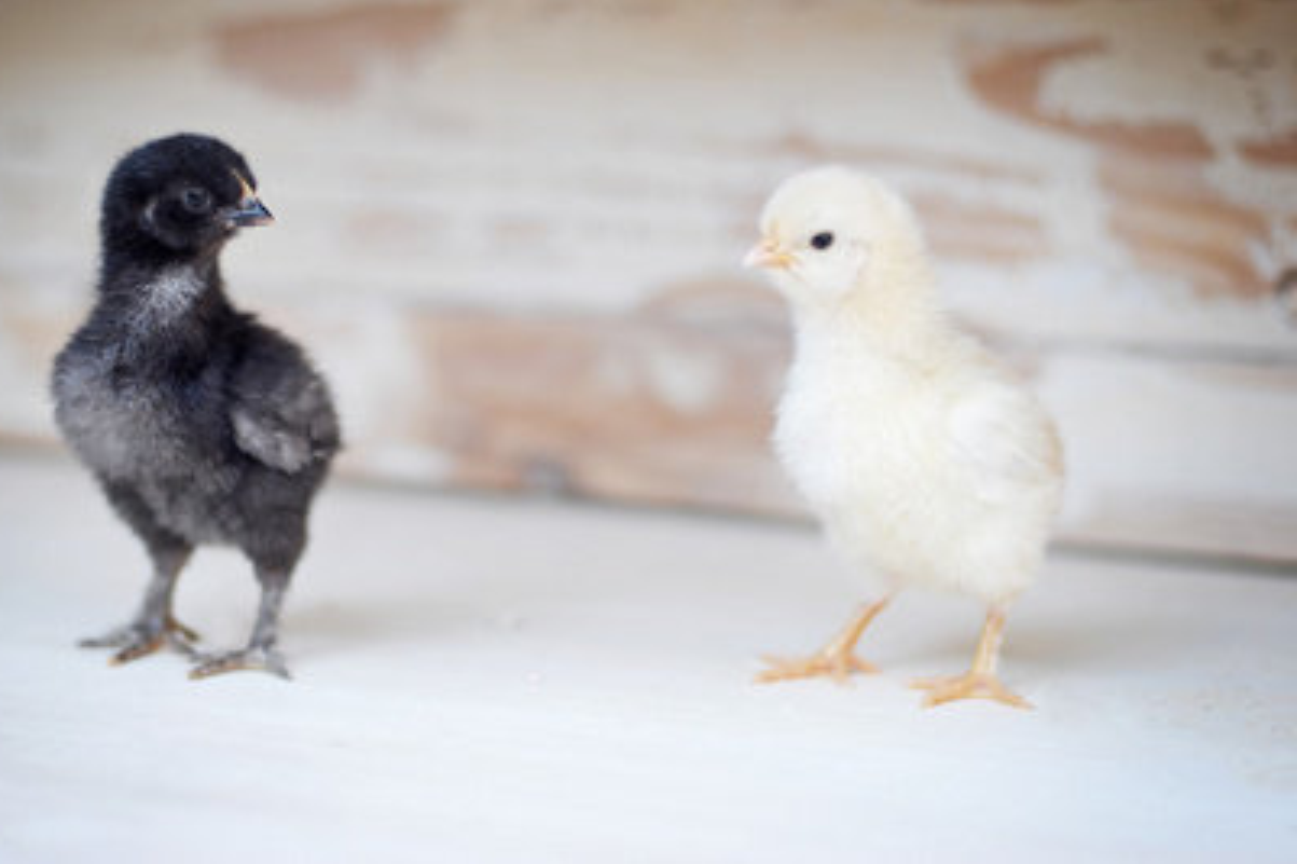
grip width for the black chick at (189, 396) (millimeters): 46
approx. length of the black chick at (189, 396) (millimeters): 94
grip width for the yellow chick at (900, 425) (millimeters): 46
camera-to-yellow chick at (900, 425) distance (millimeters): 410
